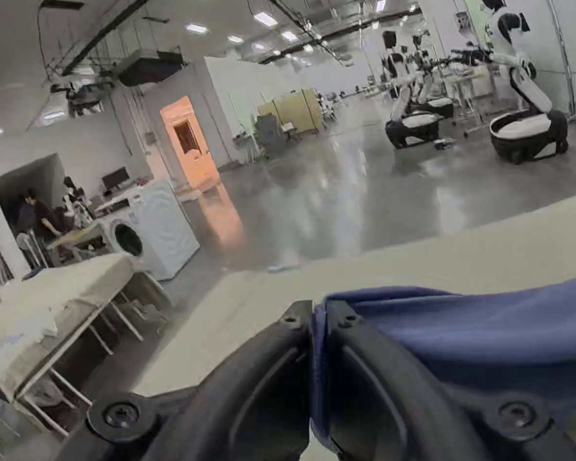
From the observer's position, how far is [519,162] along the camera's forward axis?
168.7cm

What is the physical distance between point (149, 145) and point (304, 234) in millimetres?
6323

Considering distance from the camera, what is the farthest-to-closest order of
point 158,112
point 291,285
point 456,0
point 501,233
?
point 158,112, point 456,0, point 291,285, point 501,233

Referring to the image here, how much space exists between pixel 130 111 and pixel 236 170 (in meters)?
3.481

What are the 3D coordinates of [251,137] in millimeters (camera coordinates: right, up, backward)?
(-953, 2344, -6715)

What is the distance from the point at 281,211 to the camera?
307.0 cm

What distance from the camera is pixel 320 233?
2230 mm

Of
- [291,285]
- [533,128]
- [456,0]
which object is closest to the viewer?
[291,285]

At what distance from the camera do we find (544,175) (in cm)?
141.1

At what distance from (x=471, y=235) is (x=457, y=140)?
8.939ft

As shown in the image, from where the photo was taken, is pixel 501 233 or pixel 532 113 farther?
pixel 532 113

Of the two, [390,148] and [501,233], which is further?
[390,148]

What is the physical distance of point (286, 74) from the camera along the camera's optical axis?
6.932 metres

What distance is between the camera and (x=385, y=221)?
1.974 meters

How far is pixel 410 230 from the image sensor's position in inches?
67.96

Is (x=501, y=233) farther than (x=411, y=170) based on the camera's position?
No

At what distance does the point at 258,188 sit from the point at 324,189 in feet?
4.780

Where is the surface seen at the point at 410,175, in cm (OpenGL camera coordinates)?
(120.7, 51.7, -249.6)

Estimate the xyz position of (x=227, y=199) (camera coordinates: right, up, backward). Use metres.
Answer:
(-0.989, 0.483, -4.390)

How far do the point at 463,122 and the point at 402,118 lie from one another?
3.662ft

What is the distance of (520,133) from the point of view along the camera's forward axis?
1544 mm

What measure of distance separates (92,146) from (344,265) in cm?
759.8

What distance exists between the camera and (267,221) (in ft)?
9.656
